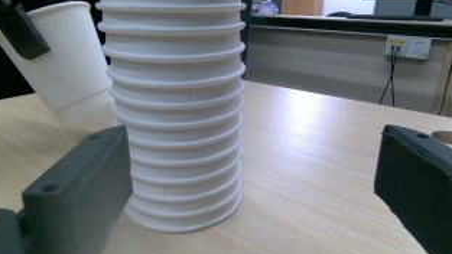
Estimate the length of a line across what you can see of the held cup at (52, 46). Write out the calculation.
Physical size ≈ 8.2 cm
Opposite edges: (35, 9), (77, 100)
Size in pixels = √((77 − 35)² + (100 − 9)²) = 100 px
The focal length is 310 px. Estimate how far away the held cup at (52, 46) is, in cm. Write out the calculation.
Distance = focal length × physical size ÷ size in pixels = 310 × 8.2 ÷ 100 = 25.4 cm
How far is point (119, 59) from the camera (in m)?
0.17
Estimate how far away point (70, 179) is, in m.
0.07
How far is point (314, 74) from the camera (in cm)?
165.3
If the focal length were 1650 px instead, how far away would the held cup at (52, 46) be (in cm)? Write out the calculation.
Distance = focal length × physical size ÷ size in pixels = 1650 × 8.2 ÷ 100 = 135.3 cm
